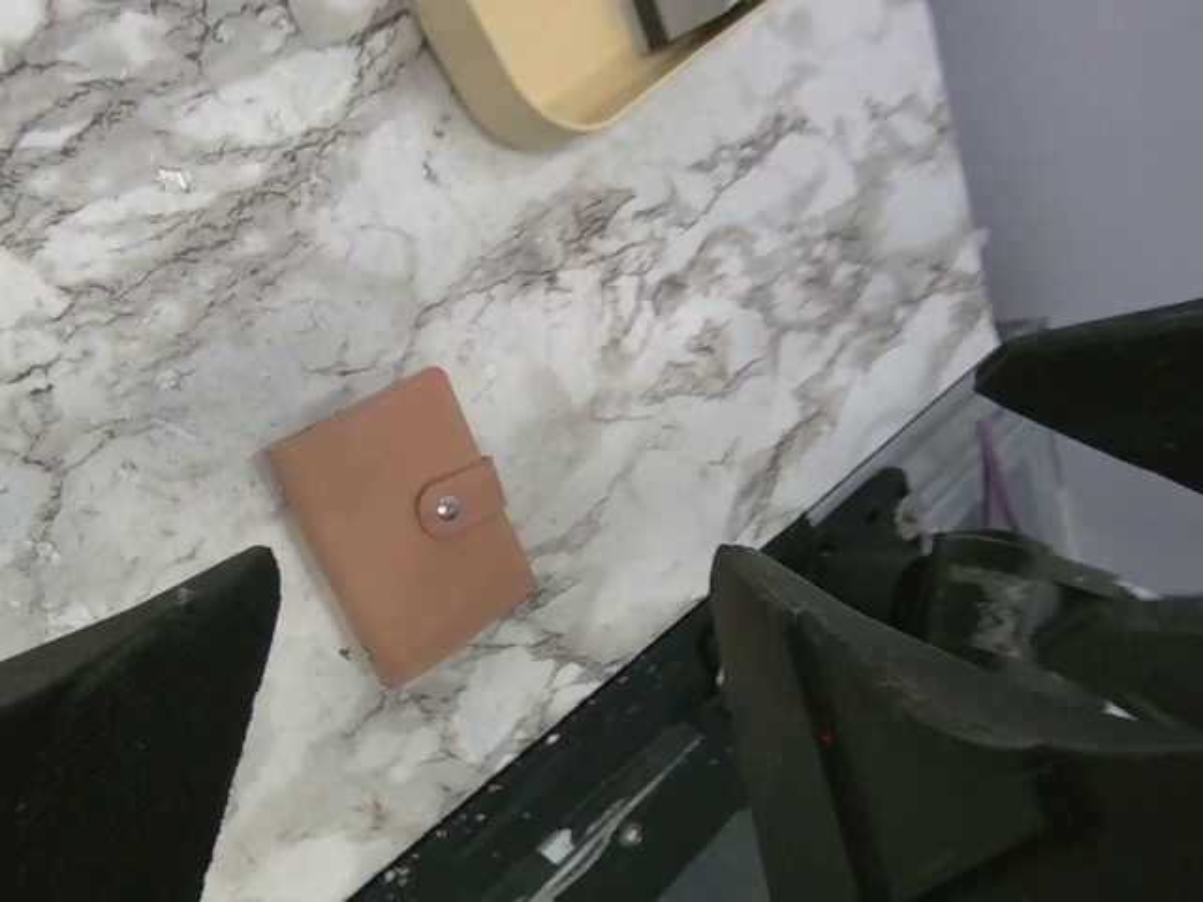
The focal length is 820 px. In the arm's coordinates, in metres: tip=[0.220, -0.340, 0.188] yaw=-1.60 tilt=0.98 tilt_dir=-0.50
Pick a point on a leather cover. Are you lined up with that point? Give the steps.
Leather cover: pixel (429, 574)
Going straight down, the gripper lands at: (232, 496)
Error right in the picture ≈ 0.069 m
Error up in the picture ≈ -0.032 m
Picture right, in the arm's axes = (cos(yaw), sin(yaw)) = (cos(-1.60), sin(-1.60)) = (-0.029, -1.000)
Picture up, in the arm's axes = (-sin(yaw), cos(yaw)) = (1.000, -0.029)
Move = error right × picture right + error up × picture up = 0.069 × (-0.029, -1.000) + (-0.032) × (1.000, -0.029) = (-0.034, -0.068) m
New position = tip + move = (0.220, -0.340) + (-0.034, -0.068) = (0.186, -0.408) m
Distance to move = √((-0.034)² + (-0.068)²) = 0.076 m
Lined up (within 0.02 m)? 0.076 ≥ 0.02, so no
